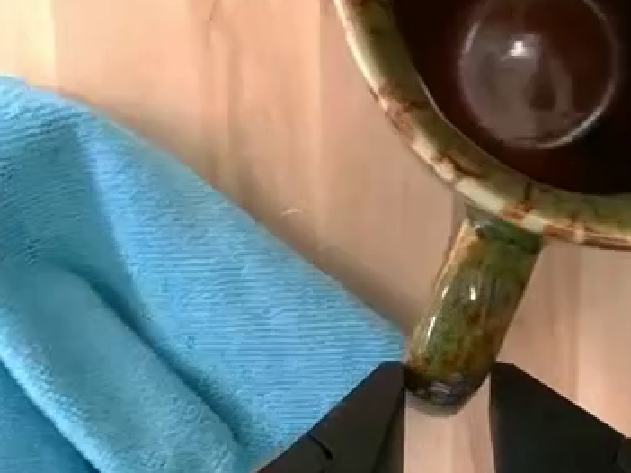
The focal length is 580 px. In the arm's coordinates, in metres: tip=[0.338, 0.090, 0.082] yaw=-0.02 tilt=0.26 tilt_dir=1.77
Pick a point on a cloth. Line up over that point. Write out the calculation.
Cloth: at (88, 346)
Going straight down, the gripper lands at: (457, 392)
Offset right in the picture ≈ -0.113 m
Offset up in the picture ≈ -0.004 m
Picture right, in the arm's axes = (cos(yaw), sin(yaw)) = (cos(-0.02), sin(-0.02)) = (1.000, -0.020)
Picture up, in the arm's axes = (-sin(yaw), cos(yaw)) = (0.020, 1.000)
Move = offset right · picture right + offset up · picture up = -0.113 · (1.000, -0.020) + (-0.004) · (0.020, 1.000) = (-0.113, -0.002) m
Target = tip + move = (0.338, 0.090) + (-0.113, -0.002) = (0.225, 0.088) m
Distance to move = √((-0.113)² + (-0.002)²) = 0.113 m
Lined up already (within 0.02 m)? 0.113 ≥ 0.02, so no
